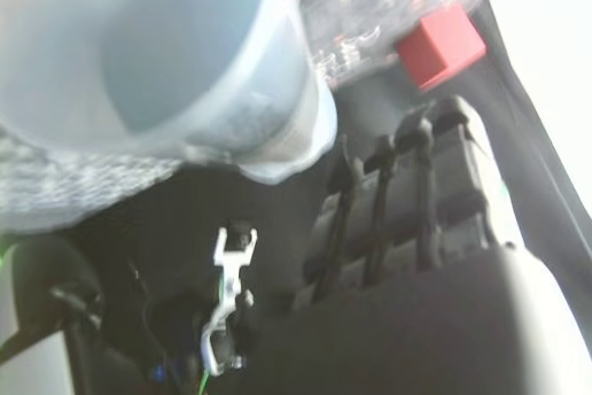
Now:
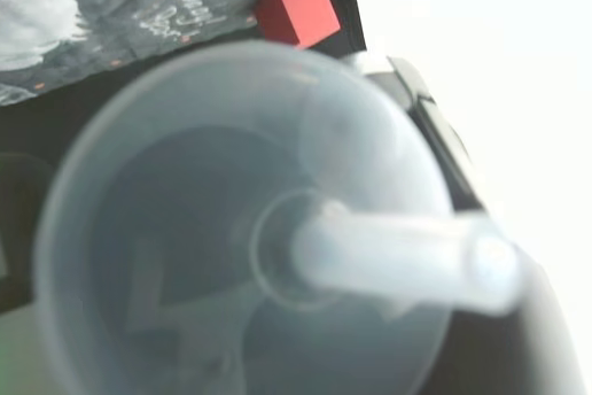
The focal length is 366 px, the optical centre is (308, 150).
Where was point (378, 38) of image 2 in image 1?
[521, 54]
